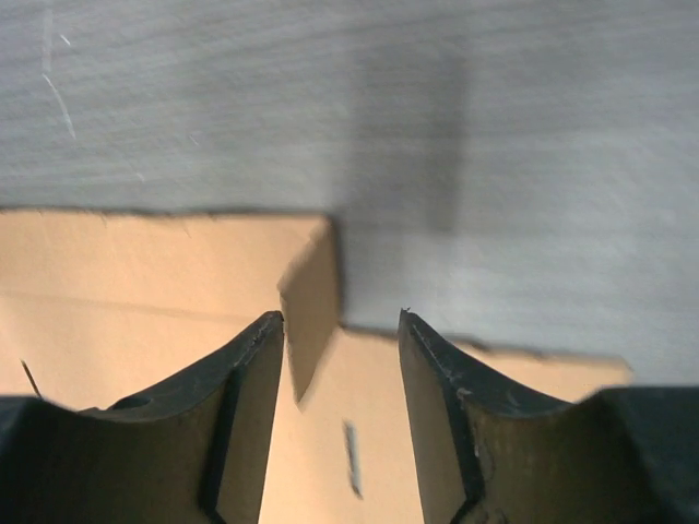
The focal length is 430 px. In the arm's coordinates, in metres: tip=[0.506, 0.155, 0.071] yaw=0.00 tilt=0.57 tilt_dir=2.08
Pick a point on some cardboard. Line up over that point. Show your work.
Cardboard: at (115, 300)
Going straight down, the gripper lands at: (372, 267)
Gap right in the image ≈ -0.158 m
Gap up in the image ≈ -0.042 m
Image right, in the arm's axes = (cos(yaw), sin(yaw)) = (cos(0.00), sin(0.00)) = (1.000, 0.000)
Image up, in the arm's axes = (-sin(yaw), cos(yaw)) = (0.000, 1.000)
Move = gap right × image right + gap up × image up = -0.158 × (1.000, 0.000) + (-0.042) × (0.000, 1.000) = (-0.158, -0.042) m
Target = tip + move = (0.506, 0.155) + (-0.158, -0.042) = (0.348, 0.113) m
Length of the move = √((-0.158)² + (-0.042)²) = 0.163 m
Already lined up (within 0.02 m)? 0.163 ≥ 0.02, so no
